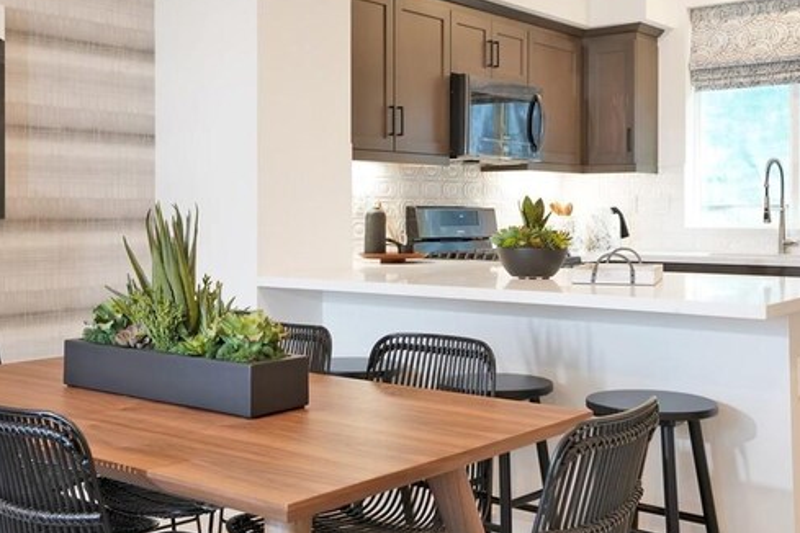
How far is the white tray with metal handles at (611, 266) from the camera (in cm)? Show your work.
Endpoints: (571, 269), (663, 271)
Actual span ≈ 28.4 cm
Span in pixels = √((663 − 571)² + (271 − 269)²) = 92 px
Focal length ≈ 970 px
Distance from the camera = focal length × actual span ÷ span in pixels = 970 × 28.4 ÷ 92 = 299.4 cm
